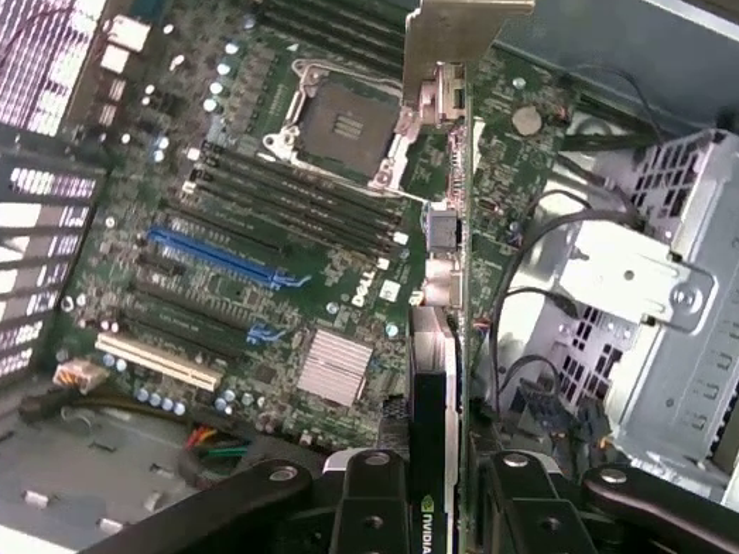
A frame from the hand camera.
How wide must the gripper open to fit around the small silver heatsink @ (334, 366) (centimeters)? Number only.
4.3
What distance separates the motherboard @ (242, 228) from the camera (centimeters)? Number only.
38.7
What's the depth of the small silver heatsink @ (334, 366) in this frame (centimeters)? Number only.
38.6
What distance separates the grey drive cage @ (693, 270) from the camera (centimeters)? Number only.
31.8
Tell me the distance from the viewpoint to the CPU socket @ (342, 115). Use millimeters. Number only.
385
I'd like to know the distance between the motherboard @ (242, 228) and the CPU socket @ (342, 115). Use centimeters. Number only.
10.5
